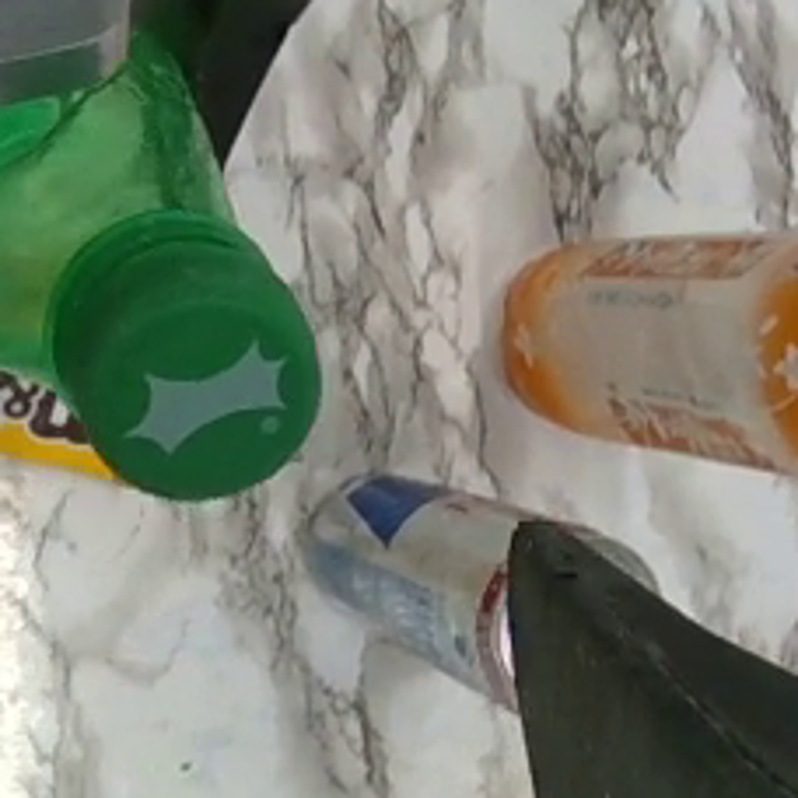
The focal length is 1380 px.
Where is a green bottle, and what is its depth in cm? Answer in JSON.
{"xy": [61, 236], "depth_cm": 18.8}
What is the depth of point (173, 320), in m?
0.158
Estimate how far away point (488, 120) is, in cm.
48.5
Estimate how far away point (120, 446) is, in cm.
16.2
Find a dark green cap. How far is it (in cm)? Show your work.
Position in the image: (187, 358)
Edge pixels: (114, 225), (254, 484)
Size in pixels = √((254 − 114)² + (484 − 225)²) = 294 px
Real size ≈ 3.7 cm
Distance from the camera = focal length × real size ÷ size in pixels = 1380 × 3.7 ÷ 294 = 17.4 cm
